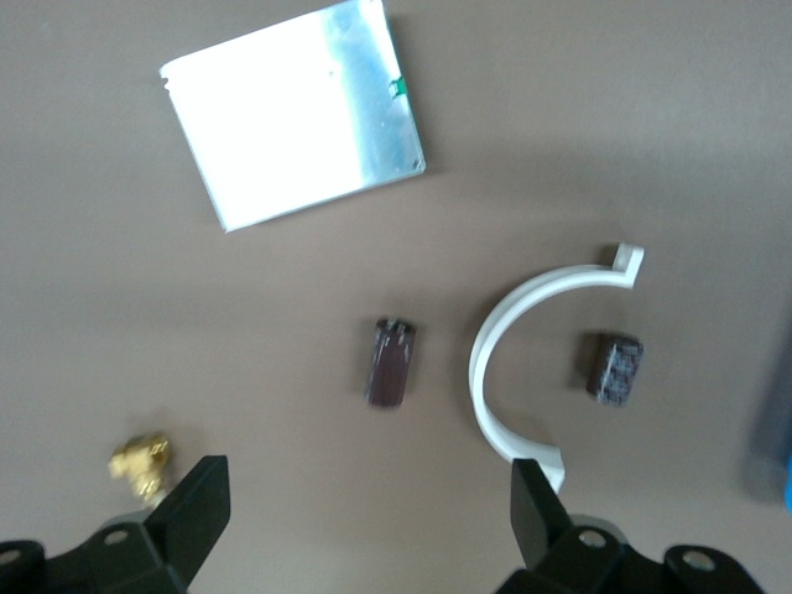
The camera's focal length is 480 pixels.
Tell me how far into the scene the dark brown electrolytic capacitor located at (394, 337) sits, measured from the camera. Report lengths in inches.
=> 13.2 inches
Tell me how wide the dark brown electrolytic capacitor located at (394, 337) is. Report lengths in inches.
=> 1.0 inches
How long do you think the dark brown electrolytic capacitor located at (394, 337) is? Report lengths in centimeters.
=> 6.4 centimeters
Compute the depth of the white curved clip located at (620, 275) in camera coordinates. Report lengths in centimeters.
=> 31.9 centimeters
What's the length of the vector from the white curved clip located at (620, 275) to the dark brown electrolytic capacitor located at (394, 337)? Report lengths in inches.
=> 6.2 inches
